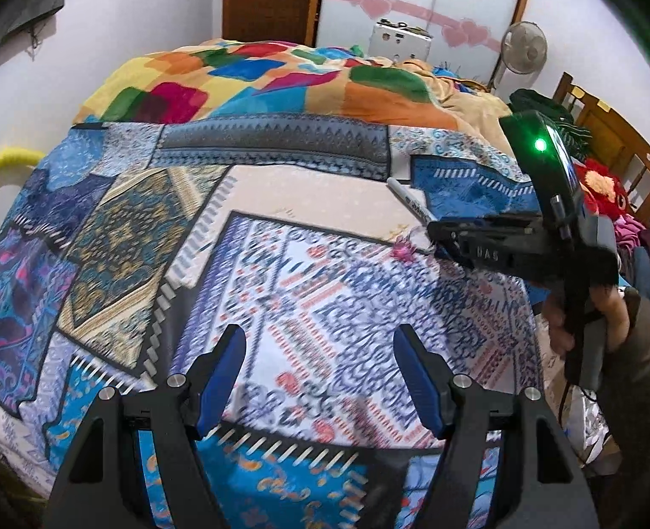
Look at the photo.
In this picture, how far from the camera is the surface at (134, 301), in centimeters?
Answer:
From the lens, the surface at (134, 301) is about 16.6 cm away.
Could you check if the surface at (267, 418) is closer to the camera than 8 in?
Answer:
Yes.
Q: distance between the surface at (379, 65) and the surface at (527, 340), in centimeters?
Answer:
The direct distance between the surface at (379, 65) and the surface at (527, 340) works out to 97.0 cm.
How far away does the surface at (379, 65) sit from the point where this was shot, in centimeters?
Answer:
The distance from the camera to the surface at (379, 65) is 73.6 cm.
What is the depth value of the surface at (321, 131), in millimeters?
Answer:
Measured from the camera, the surface at (321, 131) is 320 mm away.
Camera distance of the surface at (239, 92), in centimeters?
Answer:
The camera is separated from the surface at (239, 92) by 36.9 cm.
